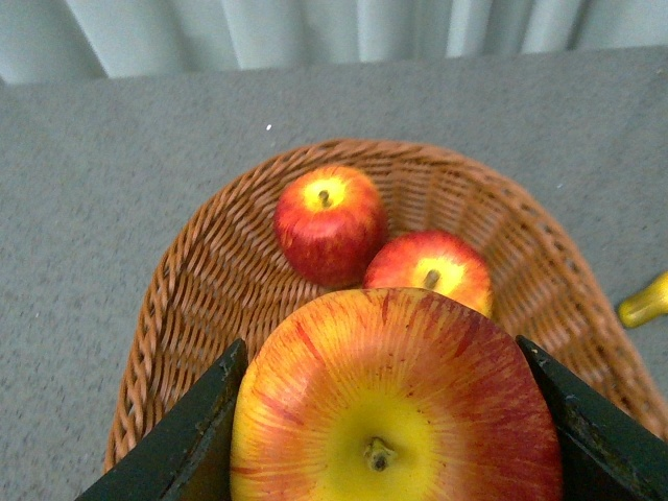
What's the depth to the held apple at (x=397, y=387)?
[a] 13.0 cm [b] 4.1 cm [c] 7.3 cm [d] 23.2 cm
c

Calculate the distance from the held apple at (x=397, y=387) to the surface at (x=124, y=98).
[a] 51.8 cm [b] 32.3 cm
a

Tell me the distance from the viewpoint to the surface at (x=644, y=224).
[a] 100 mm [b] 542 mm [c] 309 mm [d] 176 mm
c

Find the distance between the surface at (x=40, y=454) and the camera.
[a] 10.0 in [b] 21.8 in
a

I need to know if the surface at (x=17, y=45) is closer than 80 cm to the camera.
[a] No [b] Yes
b

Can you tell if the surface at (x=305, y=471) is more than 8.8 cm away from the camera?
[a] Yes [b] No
b

